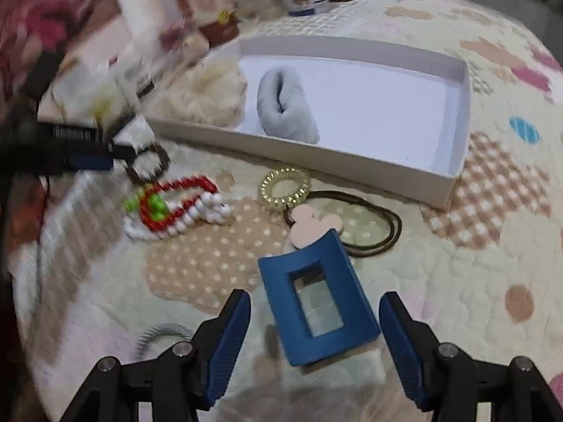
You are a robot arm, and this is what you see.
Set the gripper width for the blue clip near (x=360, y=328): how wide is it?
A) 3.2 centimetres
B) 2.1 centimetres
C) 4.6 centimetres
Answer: C
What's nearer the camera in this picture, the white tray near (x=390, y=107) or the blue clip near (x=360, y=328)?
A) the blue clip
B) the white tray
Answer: A
